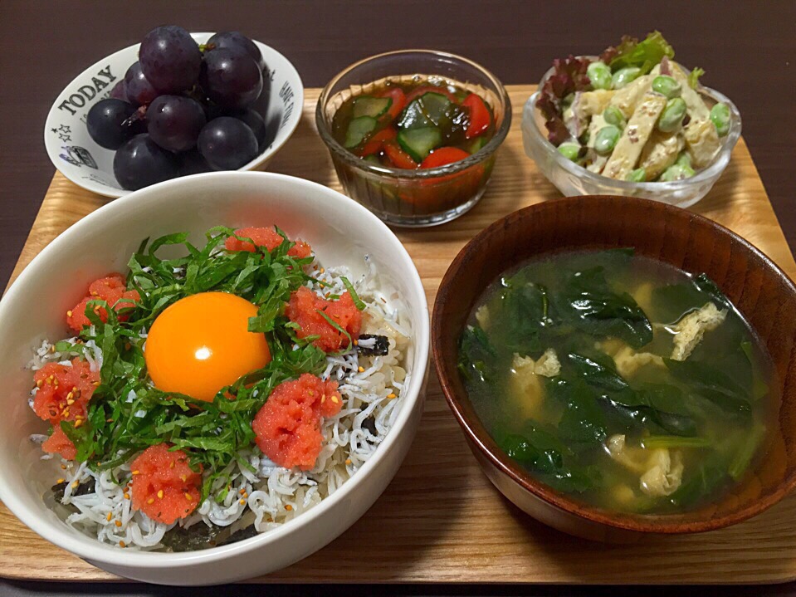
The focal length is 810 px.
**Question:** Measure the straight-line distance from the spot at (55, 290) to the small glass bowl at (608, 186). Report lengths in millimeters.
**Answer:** About 223 mm, straight-line.

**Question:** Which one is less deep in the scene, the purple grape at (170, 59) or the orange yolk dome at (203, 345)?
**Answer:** Looks like the orange yolk dome.

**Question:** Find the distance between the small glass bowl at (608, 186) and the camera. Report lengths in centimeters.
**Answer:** 34.1 cm.

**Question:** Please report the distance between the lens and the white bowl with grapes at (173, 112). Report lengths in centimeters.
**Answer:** Depth: 33.5 cm.

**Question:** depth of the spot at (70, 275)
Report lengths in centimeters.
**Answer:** Looks like 29.3 cm.

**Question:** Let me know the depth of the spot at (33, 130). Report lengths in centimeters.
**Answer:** The camera is 45.7 cm from the spot at (33, 130).

